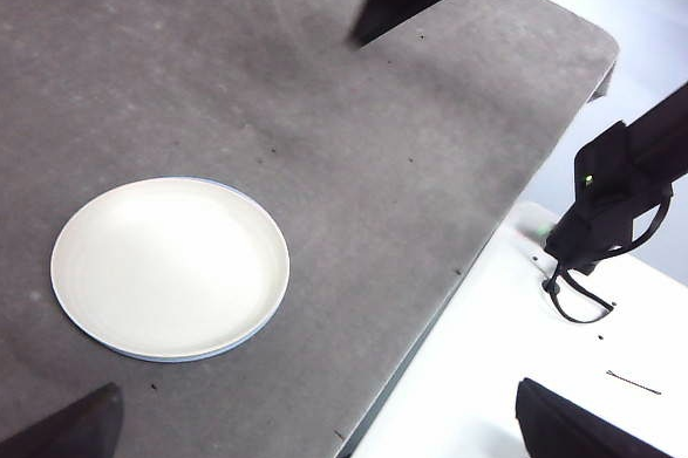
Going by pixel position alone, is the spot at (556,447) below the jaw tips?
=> yes
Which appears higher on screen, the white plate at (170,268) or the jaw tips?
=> the white plate at (170,268)
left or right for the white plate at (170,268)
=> left
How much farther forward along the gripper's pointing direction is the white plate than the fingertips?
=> about 0.366 meters
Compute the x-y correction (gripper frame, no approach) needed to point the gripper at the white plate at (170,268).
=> left by 0.144 meters; down by 0.106 meters
